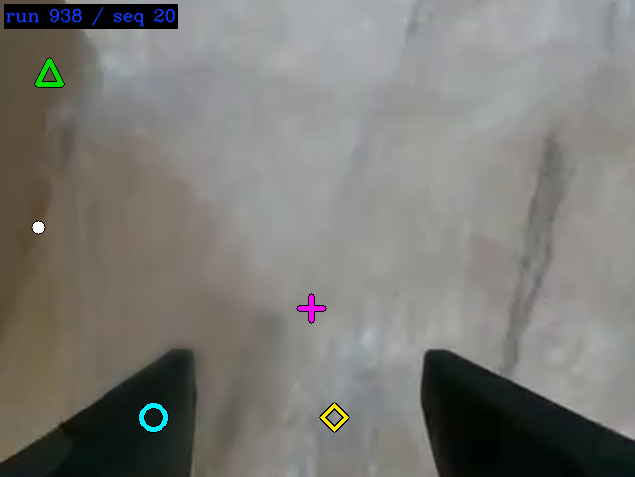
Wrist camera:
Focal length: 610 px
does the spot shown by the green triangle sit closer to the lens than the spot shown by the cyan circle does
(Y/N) N.
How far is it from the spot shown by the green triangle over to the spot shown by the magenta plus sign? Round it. Approximately 12 cm.
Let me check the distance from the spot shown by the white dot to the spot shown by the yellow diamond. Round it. Just about 12 cm.
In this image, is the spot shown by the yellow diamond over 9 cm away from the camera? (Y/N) Y.
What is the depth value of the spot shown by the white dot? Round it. Its depth is about 21 cm.
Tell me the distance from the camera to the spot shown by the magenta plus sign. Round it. Looks like 20 cm.
